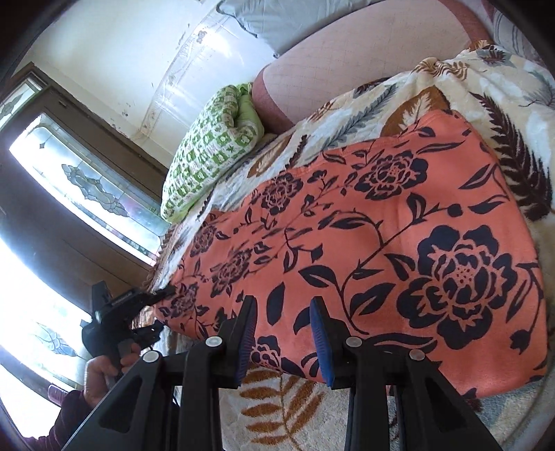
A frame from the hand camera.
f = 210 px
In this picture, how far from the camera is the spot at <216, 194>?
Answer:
62.1 centimetres.
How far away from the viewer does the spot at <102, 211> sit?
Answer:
87.4 centimetres.
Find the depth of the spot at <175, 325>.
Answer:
26.7 centimetres.
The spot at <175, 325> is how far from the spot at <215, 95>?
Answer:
79.1 centimetres.
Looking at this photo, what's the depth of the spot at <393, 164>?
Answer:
18.1 centimetres.
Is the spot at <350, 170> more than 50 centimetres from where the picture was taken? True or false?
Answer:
False.
